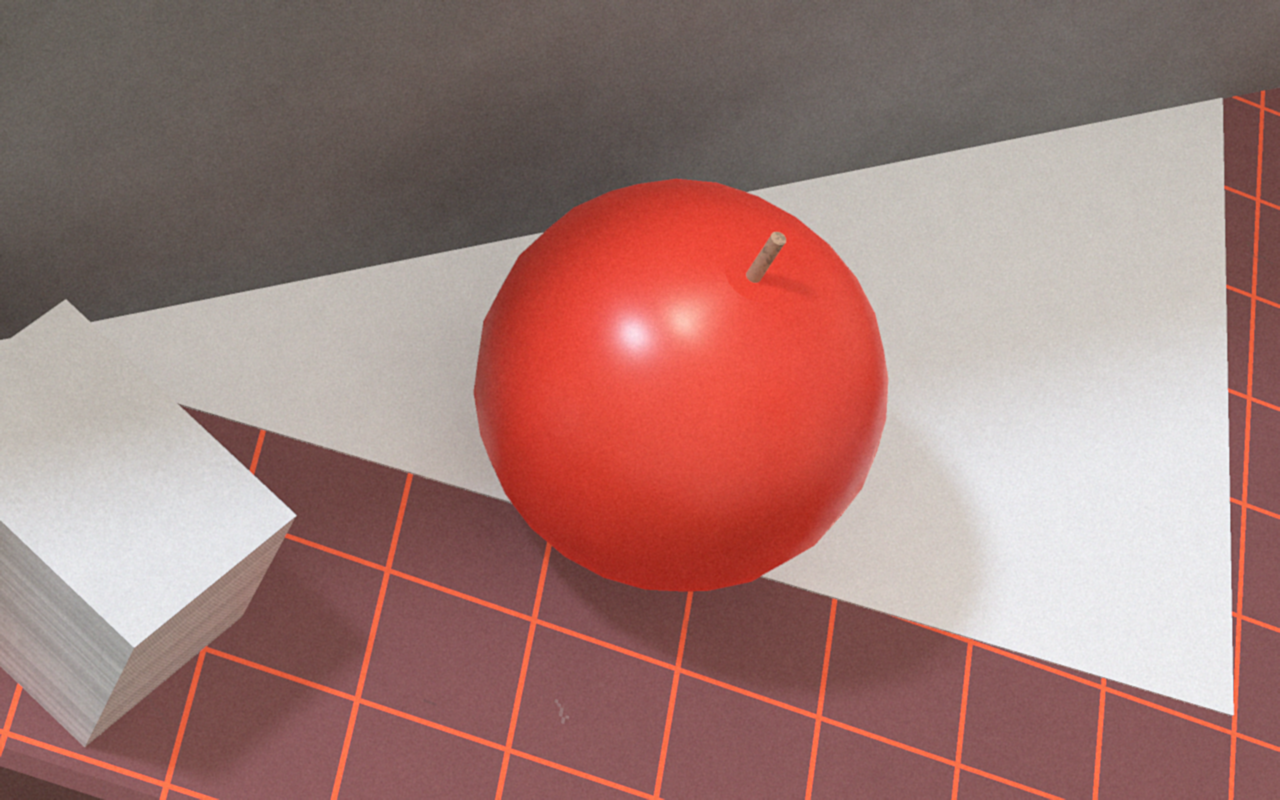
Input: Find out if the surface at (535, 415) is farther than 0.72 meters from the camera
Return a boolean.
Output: false
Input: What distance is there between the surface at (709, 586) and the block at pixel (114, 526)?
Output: 0.100 meters
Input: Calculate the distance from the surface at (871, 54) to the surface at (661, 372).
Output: 0.105 meters
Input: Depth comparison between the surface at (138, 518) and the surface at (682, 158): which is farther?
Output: the surface at (682, 158)
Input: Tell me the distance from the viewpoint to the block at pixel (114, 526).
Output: 0.511 meters
